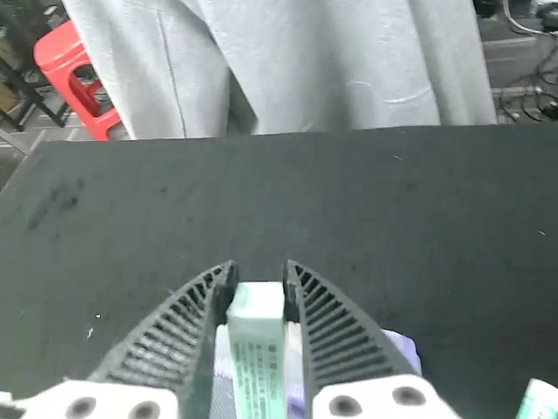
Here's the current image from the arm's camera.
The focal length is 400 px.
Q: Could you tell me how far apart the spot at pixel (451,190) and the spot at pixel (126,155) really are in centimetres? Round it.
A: about 42 cm
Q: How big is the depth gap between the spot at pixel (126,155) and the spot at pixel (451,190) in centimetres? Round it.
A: about 18 cm
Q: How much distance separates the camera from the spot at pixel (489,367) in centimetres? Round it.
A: about 30 cm
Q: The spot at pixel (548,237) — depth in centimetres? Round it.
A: about 32 cm
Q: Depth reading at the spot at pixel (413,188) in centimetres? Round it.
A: about 38 cm
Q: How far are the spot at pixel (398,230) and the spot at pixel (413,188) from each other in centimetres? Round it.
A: about 5 cm
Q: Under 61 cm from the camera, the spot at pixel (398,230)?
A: yep
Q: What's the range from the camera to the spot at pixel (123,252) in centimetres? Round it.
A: about 47 cm
